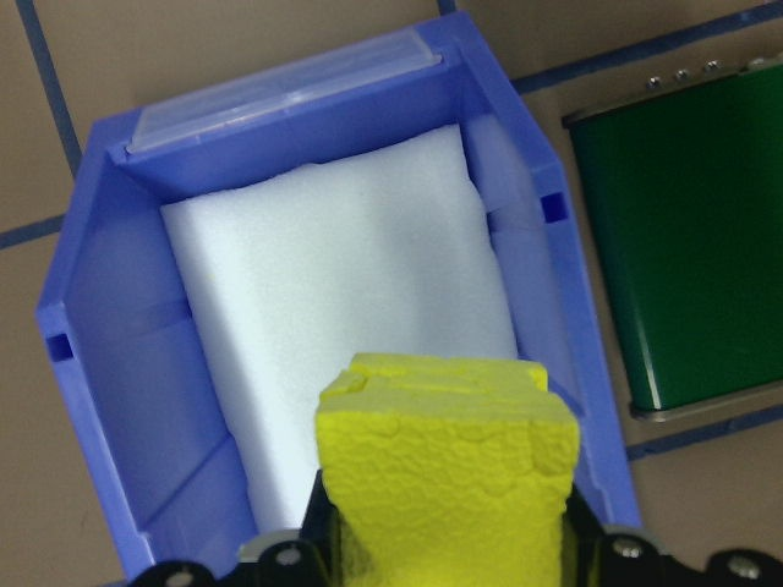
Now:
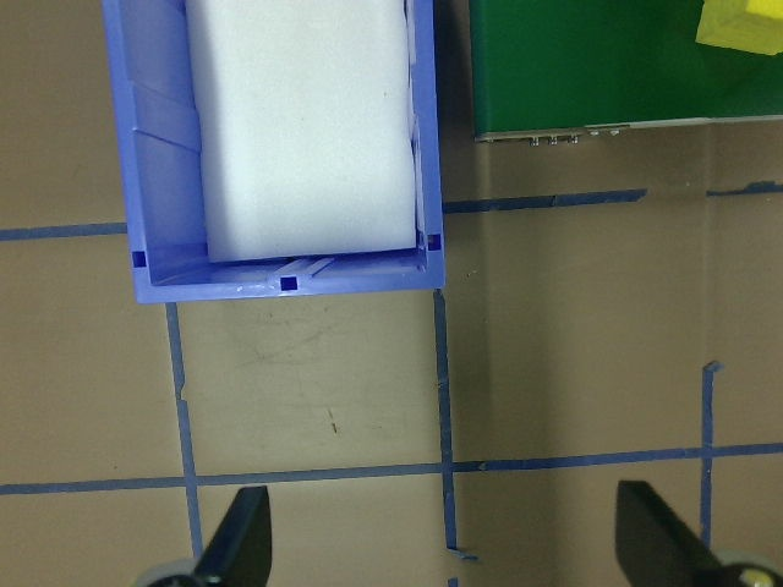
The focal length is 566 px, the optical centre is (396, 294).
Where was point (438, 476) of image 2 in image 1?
out of view
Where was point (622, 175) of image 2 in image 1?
out of view
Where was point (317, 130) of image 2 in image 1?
hidden
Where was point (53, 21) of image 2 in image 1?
[15, 342]
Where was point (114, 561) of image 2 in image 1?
out of view
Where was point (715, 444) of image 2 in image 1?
out of view
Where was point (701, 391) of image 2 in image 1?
out of view
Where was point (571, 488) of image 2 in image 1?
out of view
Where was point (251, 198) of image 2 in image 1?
hidden
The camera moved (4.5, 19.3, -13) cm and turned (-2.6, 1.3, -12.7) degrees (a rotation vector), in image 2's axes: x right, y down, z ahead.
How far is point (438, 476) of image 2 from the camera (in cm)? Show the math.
Match in image 1: out of view, so can't triangulate
Depth by eye ≈ 53.0 cm
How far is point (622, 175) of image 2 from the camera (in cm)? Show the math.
Match in image 1: out of view, so can't triangulate
Depth by eye ≈ 48.7 cm
